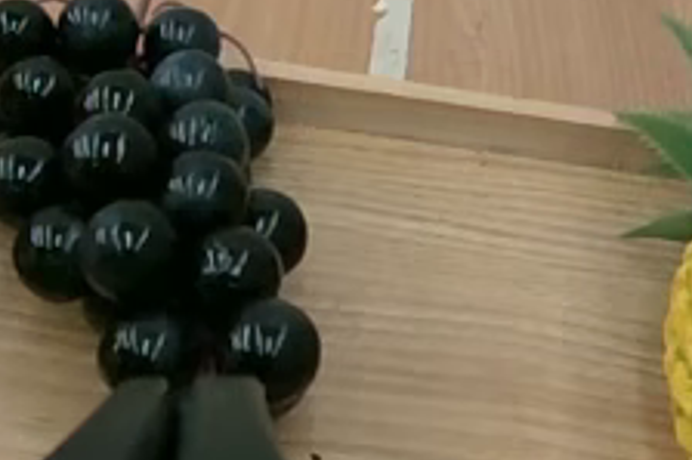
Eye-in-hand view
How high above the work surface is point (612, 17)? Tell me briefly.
It's 0.0 in up.

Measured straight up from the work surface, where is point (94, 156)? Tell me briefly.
Its height is 2.2 in.

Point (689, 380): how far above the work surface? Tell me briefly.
It's 1.5 in up.

